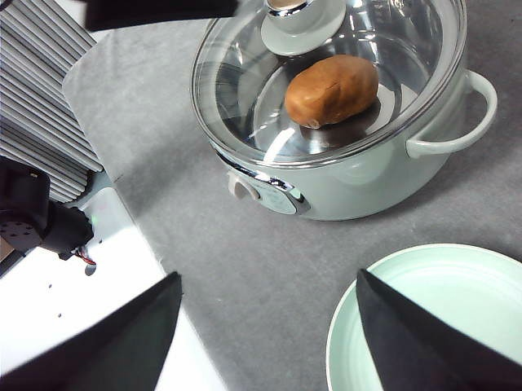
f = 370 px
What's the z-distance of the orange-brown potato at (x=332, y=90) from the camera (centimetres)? Looking through the camera, the orange-brown potato at (x=332, y=90) is about 34.5 cm away.
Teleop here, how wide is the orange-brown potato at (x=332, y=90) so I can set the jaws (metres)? Side to side, the width of the orange-brown potato at (x=332, y=90) is about 0.062 m.
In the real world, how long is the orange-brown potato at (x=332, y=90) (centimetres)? A ruler laid along the orange-brown potato at (x=332, y=90) would read about 9.5 cm.
